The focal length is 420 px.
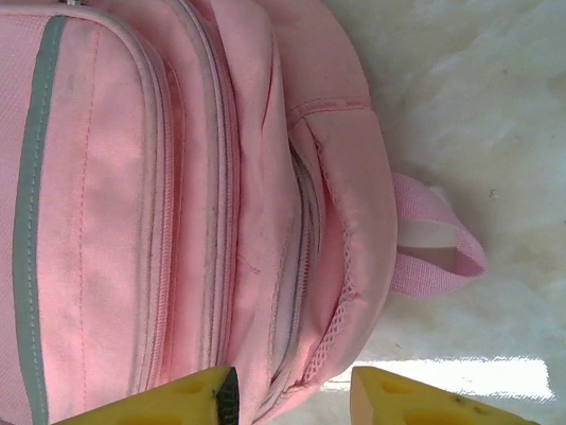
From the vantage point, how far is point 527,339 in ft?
0.673

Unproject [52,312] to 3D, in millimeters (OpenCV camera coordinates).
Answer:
(-108, 47, 194)

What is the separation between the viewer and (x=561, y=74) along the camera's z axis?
19.1 centimetres

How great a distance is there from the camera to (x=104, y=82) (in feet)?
0.602

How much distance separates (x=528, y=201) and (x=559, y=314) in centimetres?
5.8

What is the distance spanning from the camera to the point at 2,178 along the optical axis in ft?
0.694

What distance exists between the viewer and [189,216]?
0.189m

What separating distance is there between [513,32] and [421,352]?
17.2 centimetres

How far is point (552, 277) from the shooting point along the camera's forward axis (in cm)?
19.8

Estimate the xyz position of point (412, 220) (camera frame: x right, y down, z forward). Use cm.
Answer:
(7.1, 0.5, 22.5)

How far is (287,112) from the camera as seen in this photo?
0.179 m

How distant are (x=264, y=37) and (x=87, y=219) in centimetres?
11.2

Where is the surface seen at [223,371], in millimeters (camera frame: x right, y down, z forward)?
(-12, 33, 85)

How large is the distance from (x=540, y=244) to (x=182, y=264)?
0.174m

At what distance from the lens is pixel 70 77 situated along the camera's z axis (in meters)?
0.186

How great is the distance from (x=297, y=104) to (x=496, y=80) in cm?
10.3

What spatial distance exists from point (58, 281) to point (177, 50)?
119 millimetres

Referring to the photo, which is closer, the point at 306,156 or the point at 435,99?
the point at 306,156

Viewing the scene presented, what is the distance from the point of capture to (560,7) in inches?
7.45

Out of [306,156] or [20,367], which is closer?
[306,156]
